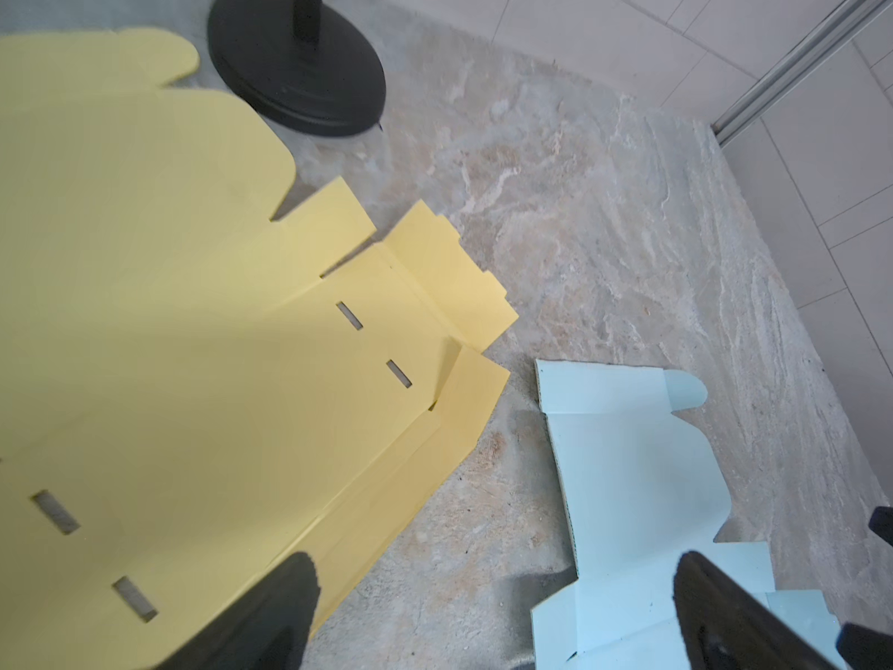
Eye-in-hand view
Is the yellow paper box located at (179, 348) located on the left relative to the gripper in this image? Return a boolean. true
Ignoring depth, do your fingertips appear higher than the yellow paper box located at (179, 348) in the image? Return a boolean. false
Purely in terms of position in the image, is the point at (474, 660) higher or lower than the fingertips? lower
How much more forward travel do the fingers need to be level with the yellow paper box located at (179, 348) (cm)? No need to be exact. approx. 11 cm
